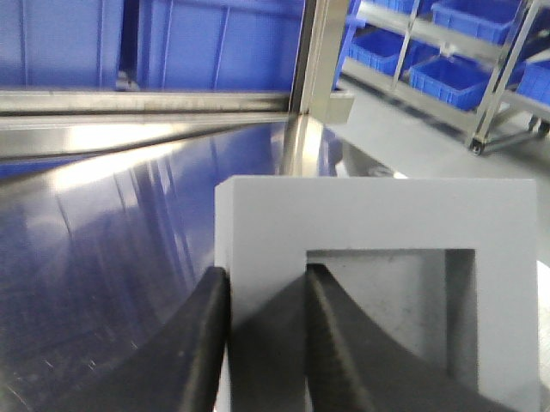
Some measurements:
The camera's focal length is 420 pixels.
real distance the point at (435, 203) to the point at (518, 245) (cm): 3
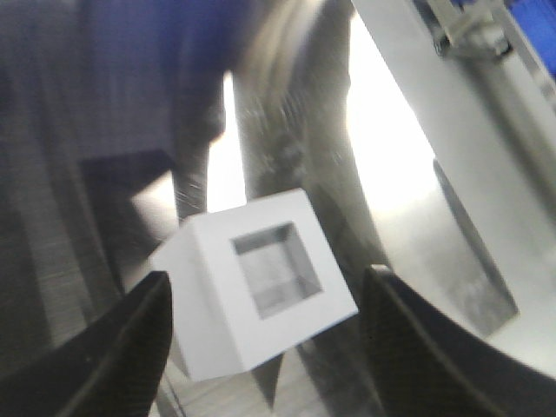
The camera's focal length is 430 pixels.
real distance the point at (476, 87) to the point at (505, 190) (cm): 46
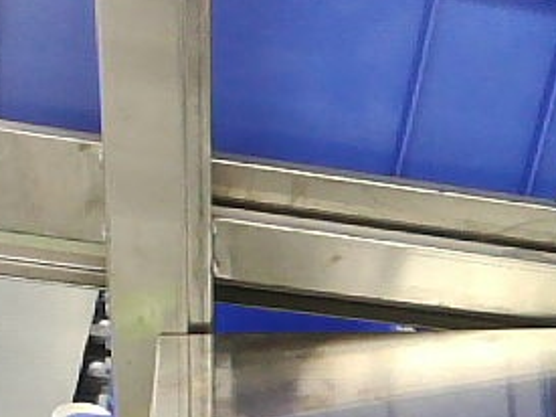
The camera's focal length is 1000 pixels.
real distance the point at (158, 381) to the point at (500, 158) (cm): 32
